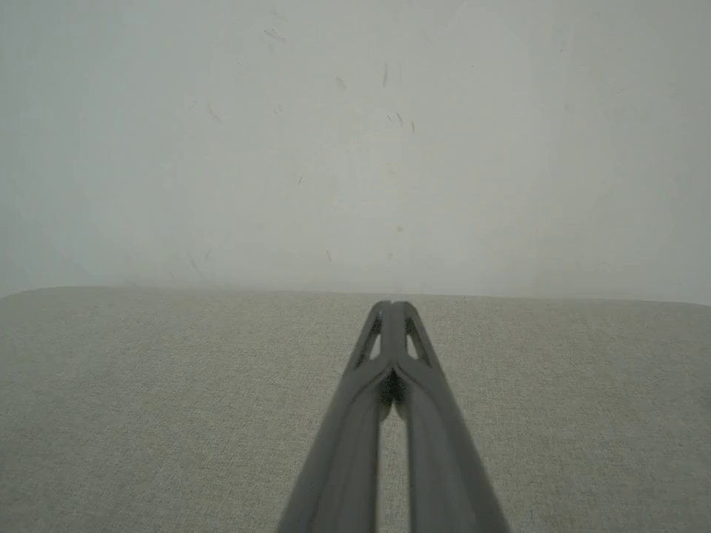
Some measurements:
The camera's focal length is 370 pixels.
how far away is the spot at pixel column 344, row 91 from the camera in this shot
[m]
0.570m or so.
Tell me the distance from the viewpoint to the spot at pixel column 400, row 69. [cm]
Approximately 54.2cm.
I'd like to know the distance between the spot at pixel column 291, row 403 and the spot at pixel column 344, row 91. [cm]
About 46.4cm apart.
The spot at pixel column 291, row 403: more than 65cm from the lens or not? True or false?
False.
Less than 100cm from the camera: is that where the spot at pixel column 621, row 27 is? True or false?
True.
